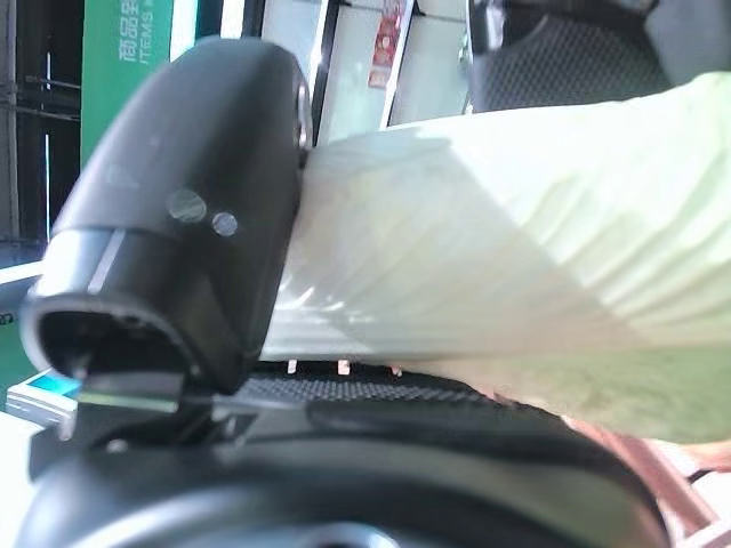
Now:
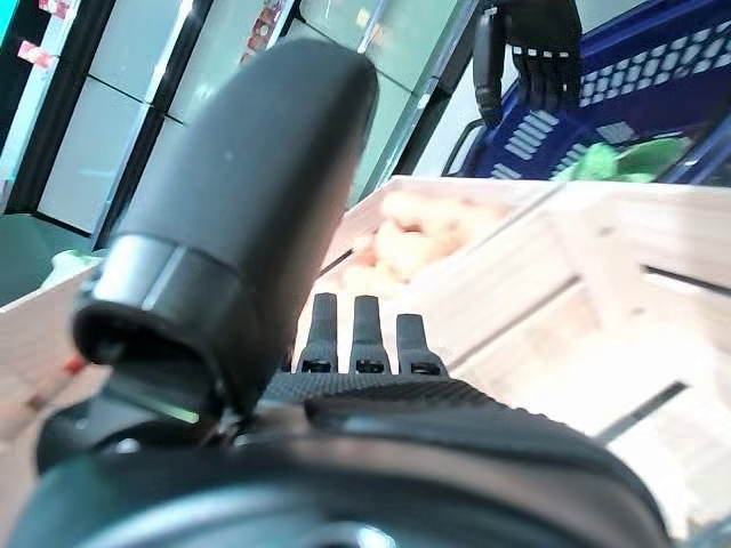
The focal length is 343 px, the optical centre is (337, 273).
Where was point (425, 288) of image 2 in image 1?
out of view
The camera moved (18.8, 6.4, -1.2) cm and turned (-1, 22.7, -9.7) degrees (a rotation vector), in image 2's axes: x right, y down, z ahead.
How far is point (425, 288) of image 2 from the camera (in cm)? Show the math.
Same point in image 1: out of view, so can't triangulate
Depth: about 27.1 cm
